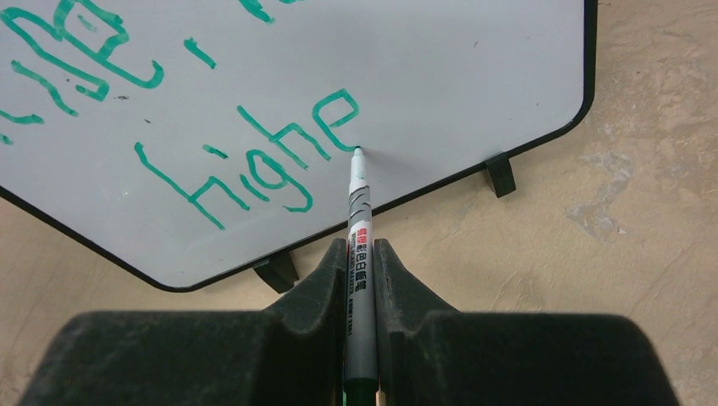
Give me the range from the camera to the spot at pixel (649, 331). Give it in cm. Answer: 22.1
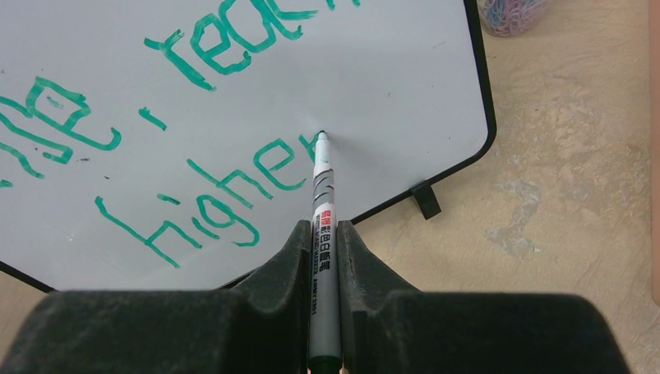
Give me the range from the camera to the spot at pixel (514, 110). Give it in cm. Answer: 27.1
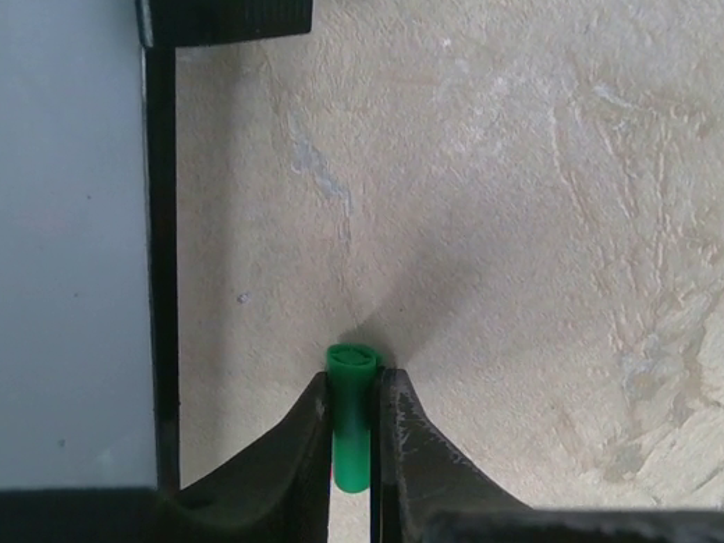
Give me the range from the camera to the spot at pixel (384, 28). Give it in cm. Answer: 11.3
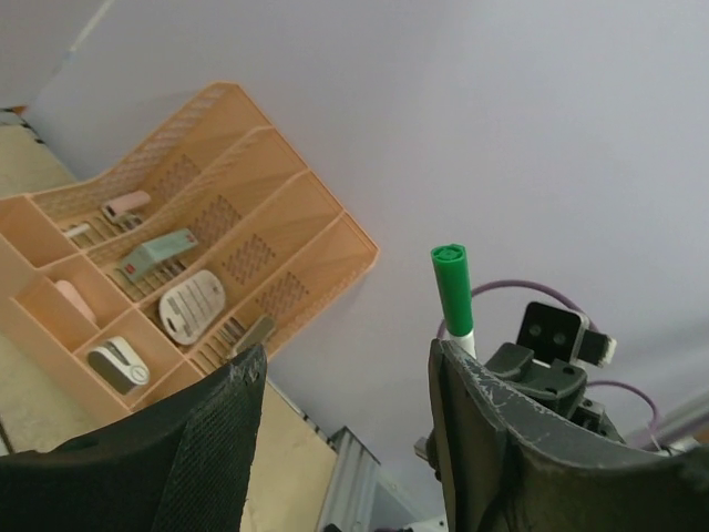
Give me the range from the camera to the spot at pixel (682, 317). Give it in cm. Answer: 67.4
